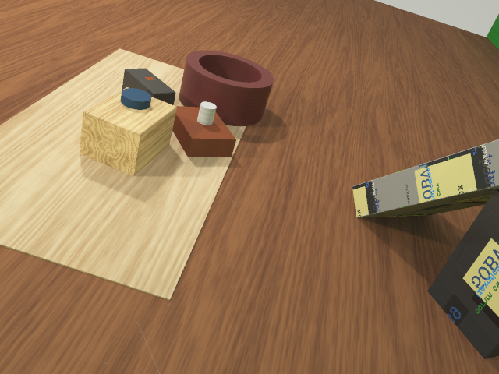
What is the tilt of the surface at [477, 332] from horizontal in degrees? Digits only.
90
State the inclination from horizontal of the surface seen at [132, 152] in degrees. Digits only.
89
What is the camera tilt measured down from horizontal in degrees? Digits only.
32
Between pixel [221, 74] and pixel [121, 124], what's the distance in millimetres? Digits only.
234
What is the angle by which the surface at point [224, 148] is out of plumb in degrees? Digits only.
0
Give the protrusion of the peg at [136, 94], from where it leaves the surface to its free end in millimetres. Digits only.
8
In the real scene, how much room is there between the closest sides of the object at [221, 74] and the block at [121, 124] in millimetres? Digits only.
80
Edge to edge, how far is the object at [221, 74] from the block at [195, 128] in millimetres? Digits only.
9
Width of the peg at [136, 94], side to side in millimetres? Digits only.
27
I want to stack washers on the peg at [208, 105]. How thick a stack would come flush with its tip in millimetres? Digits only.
18
